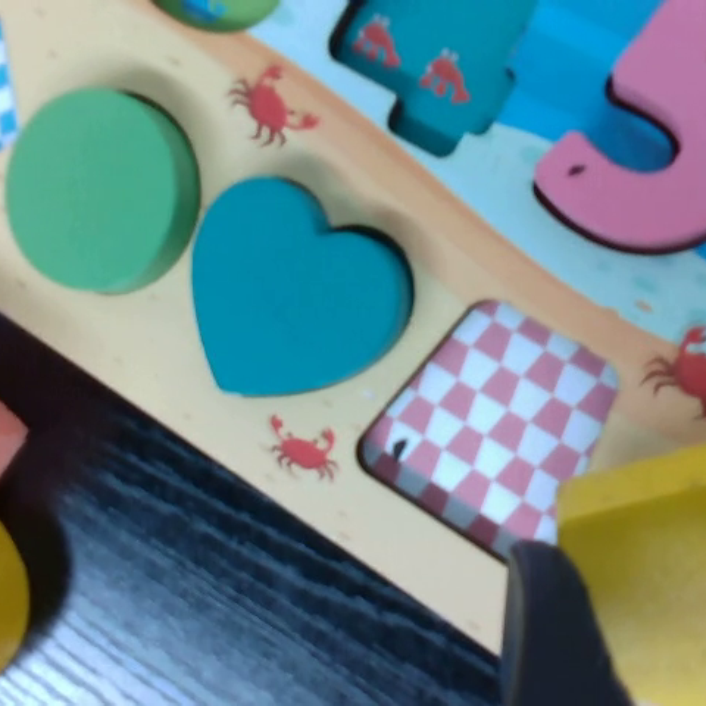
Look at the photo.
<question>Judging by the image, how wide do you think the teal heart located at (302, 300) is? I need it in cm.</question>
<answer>My estimate is 2.6 cm.</answer>
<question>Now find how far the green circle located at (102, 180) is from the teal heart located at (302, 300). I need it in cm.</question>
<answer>approx 2.8 cm</answer>
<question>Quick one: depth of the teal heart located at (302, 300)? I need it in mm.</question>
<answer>Its depth is about 101 mm.</answer>
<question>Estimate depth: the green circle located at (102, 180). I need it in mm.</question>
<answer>Its depth is about 104 mm.</answer>
